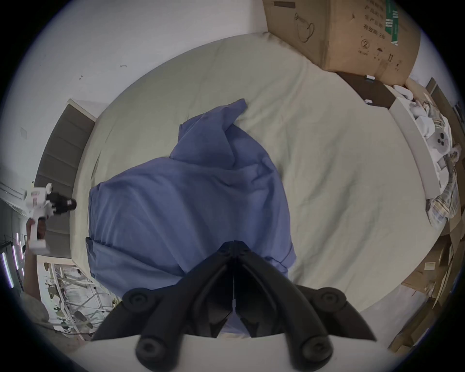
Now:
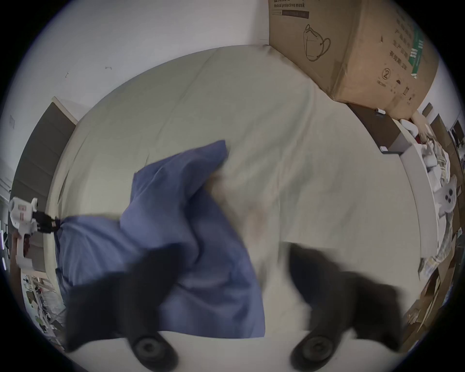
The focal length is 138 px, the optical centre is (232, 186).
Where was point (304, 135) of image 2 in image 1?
[298, 92]
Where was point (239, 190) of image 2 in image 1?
[257, 124]
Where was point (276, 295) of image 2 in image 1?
[293, 188]
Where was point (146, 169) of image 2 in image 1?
[188, 122]
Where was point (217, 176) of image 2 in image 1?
[241, 119]
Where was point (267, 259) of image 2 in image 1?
[281, 160]
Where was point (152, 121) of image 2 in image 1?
[184, 96]
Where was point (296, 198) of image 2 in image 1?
[296, 125]
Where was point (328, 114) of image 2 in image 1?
[317, 79]
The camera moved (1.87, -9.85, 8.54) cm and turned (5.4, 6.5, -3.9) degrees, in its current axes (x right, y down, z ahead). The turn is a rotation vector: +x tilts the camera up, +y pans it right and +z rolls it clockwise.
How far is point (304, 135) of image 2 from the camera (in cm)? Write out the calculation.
Same point in image 1: (298, 92)
Lens distortion: too large to triangulate
Depth ≈ 19.6 cm
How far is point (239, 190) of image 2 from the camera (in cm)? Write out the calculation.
Same point in image 1: (257, 124)
Lens distortion: too large to triangulate
Depth ≈ 17.3 cm
